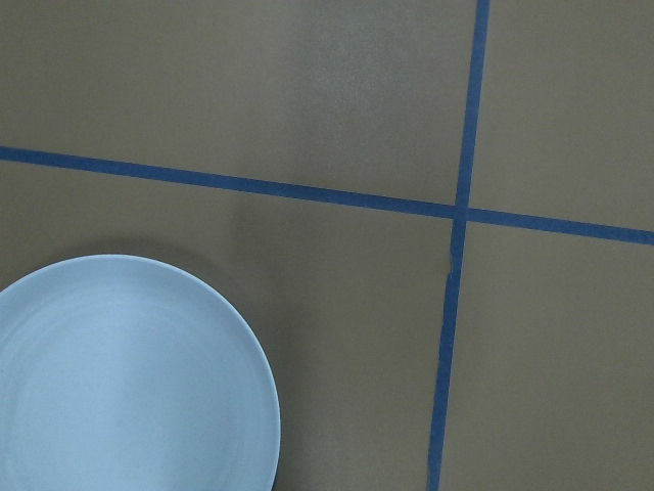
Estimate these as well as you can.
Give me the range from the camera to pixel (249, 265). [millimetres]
344 millimetres.
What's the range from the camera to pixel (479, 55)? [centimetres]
36.3 centimetres.
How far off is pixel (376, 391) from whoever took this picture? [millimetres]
339 millimetres.
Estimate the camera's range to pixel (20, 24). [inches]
13.8 inches.
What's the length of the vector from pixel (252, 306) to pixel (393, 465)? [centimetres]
15.2 centimetres.
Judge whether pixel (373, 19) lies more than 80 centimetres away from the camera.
No.
